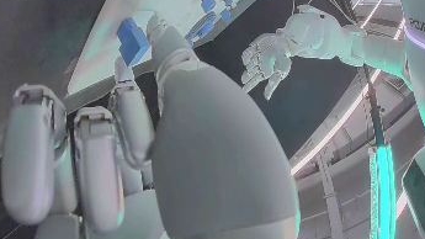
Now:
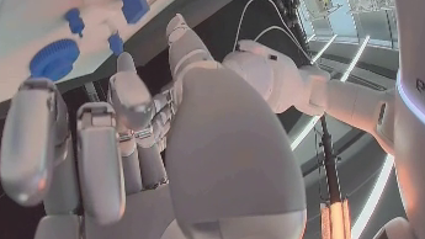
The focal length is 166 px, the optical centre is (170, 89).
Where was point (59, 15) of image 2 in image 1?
out of view
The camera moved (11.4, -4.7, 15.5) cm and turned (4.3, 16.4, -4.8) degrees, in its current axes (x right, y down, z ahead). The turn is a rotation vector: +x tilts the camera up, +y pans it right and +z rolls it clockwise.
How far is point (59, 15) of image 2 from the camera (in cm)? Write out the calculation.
Match in image 1: out of view, so can't triangulate
Depth by eye: about 11.9 cm
